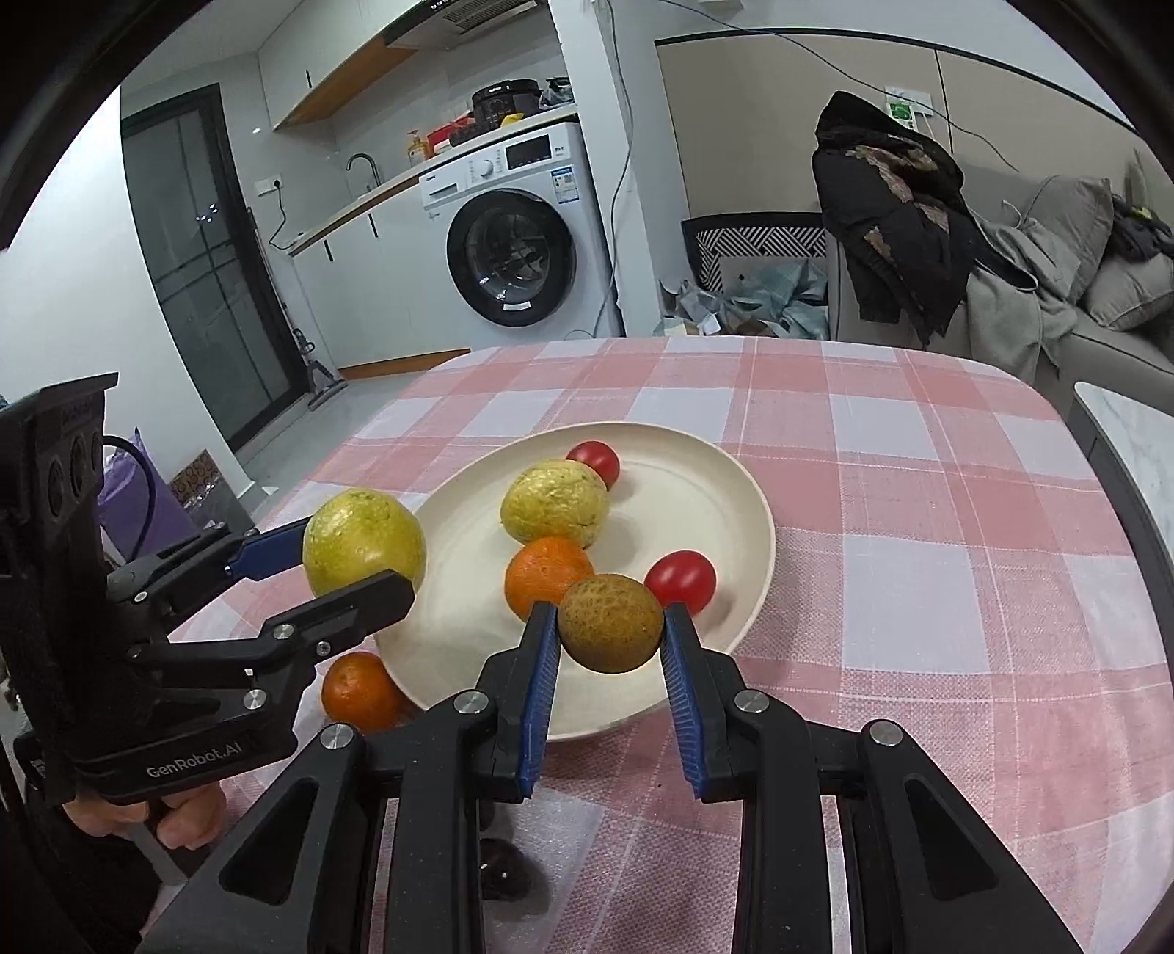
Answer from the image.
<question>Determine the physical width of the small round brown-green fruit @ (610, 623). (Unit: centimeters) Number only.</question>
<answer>2.7</answer>
